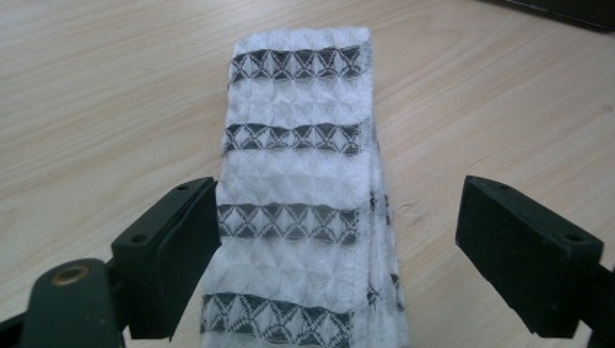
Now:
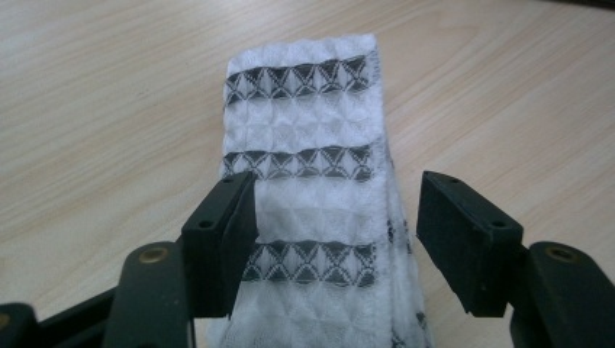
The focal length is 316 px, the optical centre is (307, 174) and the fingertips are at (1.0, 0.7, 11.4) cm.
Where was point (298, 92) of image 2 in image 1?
[297, 74]
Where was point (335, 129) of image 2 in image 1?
[329, 109]
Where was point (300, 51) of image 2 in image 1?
[302, 38]
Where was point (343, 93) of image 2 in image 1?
[337, 78]
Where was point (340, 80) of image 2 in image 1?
[335, 66]
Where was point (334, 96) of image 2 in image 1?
[329, 80]
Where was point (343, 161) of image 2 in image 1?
[334, 137]
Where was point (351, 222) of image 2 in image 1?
[338, 190]
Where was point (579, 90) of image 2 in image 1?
[547, 94]
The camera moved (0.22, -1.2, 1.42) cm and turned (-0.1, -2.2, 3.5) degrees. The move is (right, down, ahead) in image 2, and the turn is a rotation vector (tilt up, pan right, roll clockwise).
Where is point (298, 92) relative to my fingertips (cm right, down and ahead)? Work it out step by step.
Match in image 1: (297, 74)
Lens distortion: small
Without the rotation = (297, 74) rotated by (0.1, 2.2, -3.5) degrees = (303, 74)
Parallax in y = 74 - 92 = -18 px
Pixels from centre = 74 - 174 = -100 px
Depth = (focal length * move down - pixels from centre * move ahead) / parallax = (316 * (-1.2) - (-100) * 1.42) / (-18) = (-379.2 - (-142)) / (-18) = -237.2 / (-18) = 13.2 cm
Right of the camera = (x - centre x) * depth / focal length = (298 - 307) * 13.2 / 316 = -0.4 cm
Down from the camera = (y - centre y) * depth / focal length = (92 - 174) * 13.2 / 316 = -3.4 cm
From the fingertips = (right, down, depth) - fingertips = (-0.4, -3.4, 13.2) - (1.0, 0.7, 11.4) = (-1.4, -4.1, 1.8) cm
Between the fingers? no
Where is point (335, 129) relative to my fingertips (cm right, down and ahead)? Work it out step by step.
Match in image 1: (329, 109)
Lens distortion: small
Without the rotation = (329, 109) rotated by (0.1, 2.2, -3.5) degrees = (337, 107)
Parallax in y = 107 - 129 = -22 px
Pixels from centre = 107 - 174 = -67 px
Depth = (focal length * move down - pixels from centre * move ahead) / parallax = (316 * (-1.2) - (-67) * 1.42) / (-22) = (-379.2 - (-95.14)) / (-22) = -284.06 / (-22) = 12.9 cm
Right of the camera = (x - centre x) * depth / focal length = (335 - 307) * 12.9 / 316 = 1.1 cm
Down from the camera = (y - centre y) * depth / focal length = (129 - 174) * 12.9 / 316 = -1.8 cm
From the fingertips = (right, down, depth) - fingertips = (1.1, -1.8, 12.9) - (1.0, 0.7, 11.4) = (0.1, -2.5, 1.5) cm
Between the fingers? no
